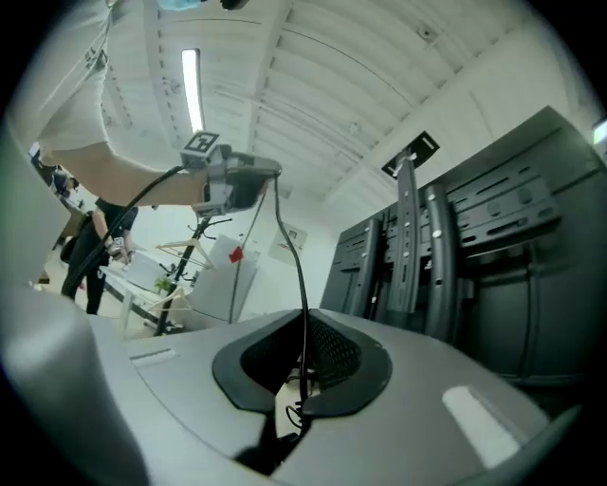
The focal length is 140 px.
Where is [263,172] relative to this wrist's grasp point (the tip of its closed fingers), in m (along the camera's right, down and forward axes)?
(-0.077, -0.188, 0.154)

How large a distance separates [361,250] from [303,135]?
69.33 inches

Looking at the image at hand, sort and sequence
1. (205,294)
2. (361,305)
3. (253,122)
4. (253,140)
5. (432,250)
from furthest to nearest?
1. (253,140)
2. (253,122)
3. (205,294)
4. (361,305)
5. (432,250)

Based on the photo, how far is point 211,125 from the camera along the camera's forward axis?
1.621 meters

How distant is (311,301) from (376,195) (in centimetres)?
197.4

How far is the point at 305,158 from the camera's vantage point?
6.353 feet

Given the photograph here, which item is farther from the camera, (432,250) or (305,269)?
(305,269)

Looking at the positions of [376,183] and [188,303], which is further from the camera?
[376,183]

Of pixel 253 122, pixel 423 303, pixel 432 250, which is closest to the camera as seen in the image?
pixel 432 250

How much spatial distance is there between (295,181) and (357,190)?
3.514 feet

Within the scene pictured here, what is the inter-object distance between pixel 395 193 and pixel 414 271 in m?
2.157

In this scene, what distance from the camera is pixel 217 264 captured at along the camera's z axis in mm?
1368

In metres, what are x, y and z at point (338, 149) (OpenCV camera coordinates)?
(0.416, -1.179, 1.644)

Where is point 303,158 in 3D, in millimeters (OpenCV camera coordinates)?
(-42, -1211, 1950)

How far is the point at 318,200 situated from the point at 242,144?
1.568 metres

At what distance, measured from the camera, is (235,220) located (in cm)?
206.8

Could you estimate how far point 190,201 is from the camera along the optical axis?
22.3 centimetres

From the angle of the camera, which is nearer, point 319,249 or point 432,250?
point 432,250

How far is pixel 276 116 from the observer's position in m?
1.411

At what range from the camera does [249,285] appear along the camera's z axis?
180.8 cm

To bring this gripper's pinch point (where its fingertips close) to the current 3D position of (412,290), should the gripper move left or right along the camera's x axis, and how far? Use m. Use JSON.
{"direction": "right", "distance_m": 0.240}

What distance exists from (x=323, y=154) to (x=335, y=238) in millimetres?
1414

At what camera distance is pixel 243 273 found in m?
1.490

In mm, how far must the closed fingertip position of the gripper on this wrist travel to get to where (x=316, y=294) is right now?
2204

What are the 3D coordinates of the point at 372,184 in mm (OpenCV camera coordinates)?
(1000, -848, 1967)

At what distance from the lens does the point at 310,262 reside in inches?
88.23

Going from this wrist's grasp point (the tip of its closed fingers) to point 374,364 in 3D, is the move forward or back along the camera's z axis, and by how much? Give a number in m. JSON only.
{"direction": "back", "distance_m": 0.066}
